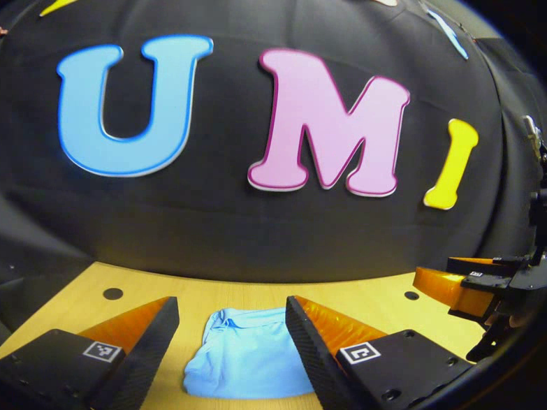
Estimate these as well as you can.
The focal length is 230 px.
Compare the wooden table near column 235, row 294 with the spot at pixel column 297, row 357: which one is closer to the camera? The spot at pixel column 297, row 357 is nearer the lens.
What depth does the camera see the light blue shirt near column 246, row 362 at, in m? That's 0.310 metres.
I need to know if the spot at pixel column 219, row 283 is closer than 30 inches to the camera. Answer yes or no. yes
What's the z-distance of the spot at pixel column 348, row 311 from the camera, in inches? 18.9 inches from the camera.
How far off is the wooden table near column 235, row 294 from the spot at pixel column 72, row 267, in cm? About 50.9 centimetres, straight-line.
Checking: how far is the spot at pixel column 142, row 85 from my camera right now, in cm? It's roughly 29.2 centimetres from the lens.
